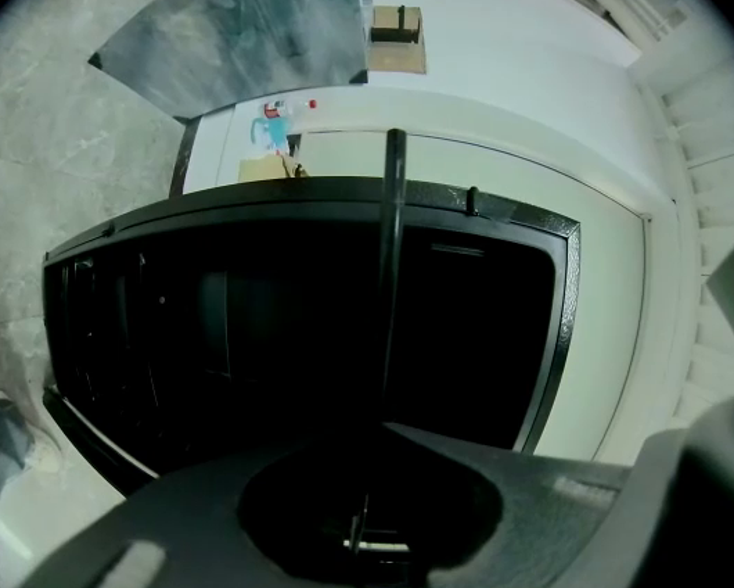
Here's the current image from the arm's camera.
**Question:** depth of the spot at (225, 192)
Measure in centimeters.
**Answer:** Somewhere near 14.5 centimeters.

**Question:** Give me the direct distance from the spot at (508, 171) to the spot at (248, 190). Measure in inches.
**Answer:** Close to 39.7 inches.

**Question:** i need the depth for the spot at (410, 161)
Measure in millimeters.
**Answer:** 749 millimeters.

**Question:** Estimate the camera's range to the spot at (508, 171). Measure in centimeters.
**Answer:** The depth is 73.7 centimeters.

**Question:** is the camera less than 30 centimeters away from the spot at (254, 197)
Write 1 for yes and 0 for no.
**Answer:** 1

